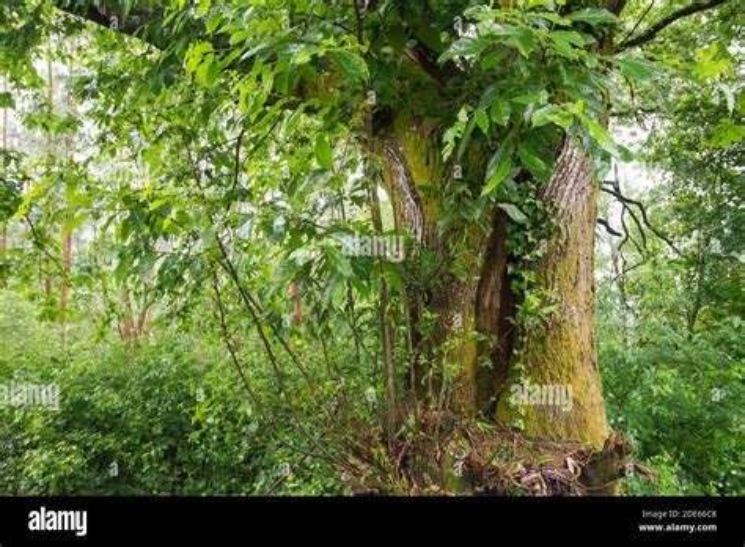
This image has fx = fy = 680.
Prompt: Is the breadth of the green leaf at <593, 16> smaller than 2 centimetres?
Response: No.

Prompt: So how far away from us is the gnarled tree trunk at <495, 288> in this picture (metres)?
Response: It's roughly 3.600 metres from the lens.

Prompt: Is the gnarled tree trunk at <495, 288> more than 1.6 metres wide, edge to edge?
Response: No.

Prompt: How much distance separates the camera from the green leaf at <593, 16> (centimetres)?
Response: Its depth is about 232.8 centimetres.

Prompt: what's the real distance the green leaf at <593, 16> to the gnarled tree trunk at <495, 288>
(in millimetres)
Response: It's about 1592 millimetres.

